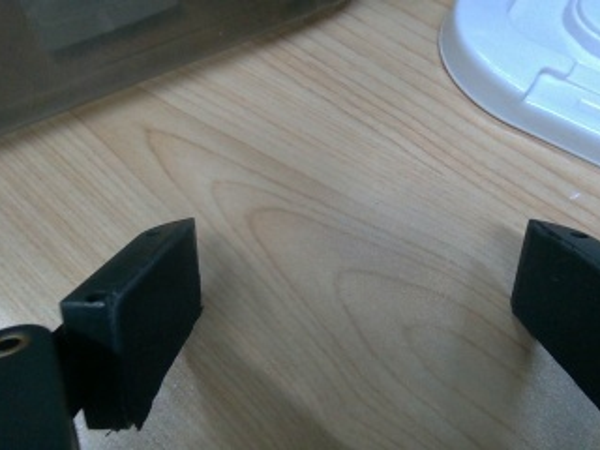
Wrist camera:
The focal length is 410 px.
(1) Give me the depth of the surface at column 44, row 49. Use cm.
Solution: approx. 14.2 cm
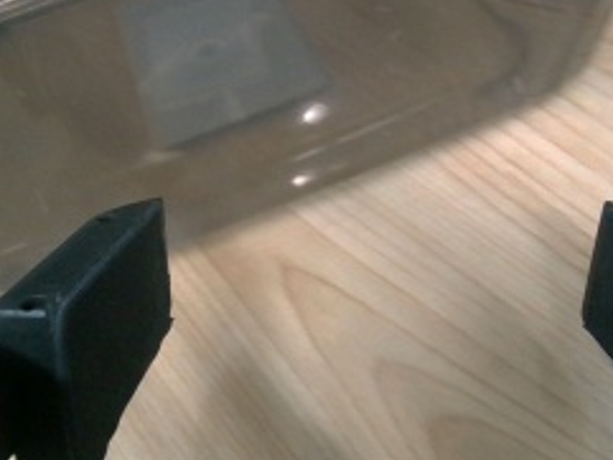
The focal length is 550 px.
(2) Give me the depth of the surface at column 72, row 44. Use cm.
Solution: approx. 18.2 cm
